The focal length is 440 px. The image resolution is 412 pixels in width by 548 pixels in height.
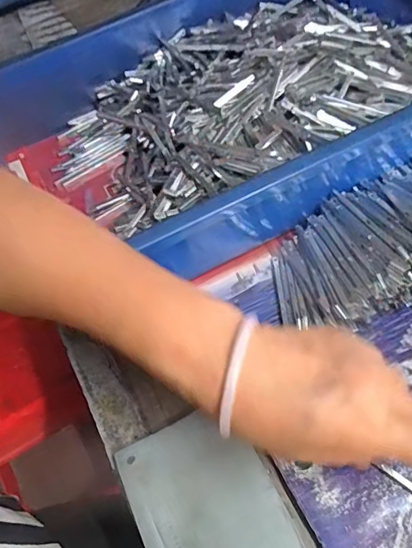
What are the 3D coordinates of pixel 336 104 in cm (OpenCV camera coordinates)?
(11.3, -13.4, 41.3)

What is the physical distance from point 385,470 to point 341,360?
11.7cm

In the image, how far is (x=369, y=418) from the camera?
194 millimetres

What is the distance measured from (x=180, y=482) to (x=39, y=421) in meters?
0.346

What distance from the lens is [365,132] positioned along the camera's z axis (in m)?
0.356

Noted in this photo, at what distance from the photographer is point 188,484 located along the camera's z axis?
27.7cm

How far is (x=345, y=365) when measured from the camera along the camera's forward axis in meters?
0.206

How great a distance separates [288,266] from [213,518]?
0.689 feet

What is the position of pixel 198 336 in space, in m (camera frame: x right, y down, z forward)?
(-0.003, 0.032, 0.217)

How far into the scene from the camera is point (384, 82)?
1.365 ft

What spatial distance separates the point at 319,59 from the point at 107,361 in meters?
0.323

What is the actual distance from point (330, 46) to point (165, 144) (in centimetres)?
16.9

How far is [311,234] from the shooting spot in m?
0.376

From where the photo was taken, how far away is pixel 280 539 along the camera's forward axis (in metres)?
0.244

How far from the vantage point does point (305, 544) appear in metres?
0.245

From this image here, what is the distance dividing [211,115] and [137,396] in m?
0.260

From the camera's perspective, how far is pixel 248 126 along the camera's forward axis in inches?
16.69

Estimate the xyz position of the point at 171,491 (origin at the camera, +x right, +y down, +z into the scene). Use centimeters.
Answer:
(-2.3, 14.7, 27.5)
